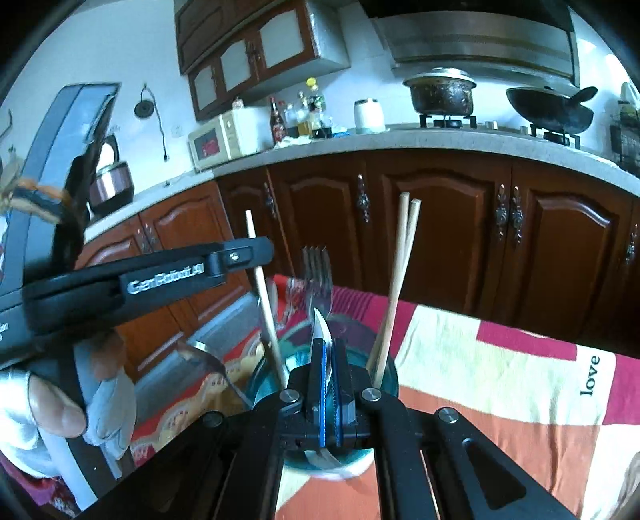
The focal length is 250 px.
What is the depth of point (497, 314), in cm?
61.9
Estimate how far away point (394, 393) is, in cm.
15.8
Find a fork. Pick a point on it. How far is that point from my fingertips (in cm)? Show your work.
Where the fingertips would meet: pixel (324, 352), depth ≈ 12.9 cm
Fork: pixel (317, 268), depth ≈ 19.6 cm
Ahead = object depth - fingertip depth = 19.6 - 12.9 = 6.7 cm
Right of the fingertips ≈ -0.4 cm
Down from the fingertips ≈ -4.9 cm
Distance = √(ahead² + right² + down²) = √(6.7² + (-0.4)² + (-4.9)²) = 8.3 cm
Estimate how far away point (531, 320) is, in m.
0.54
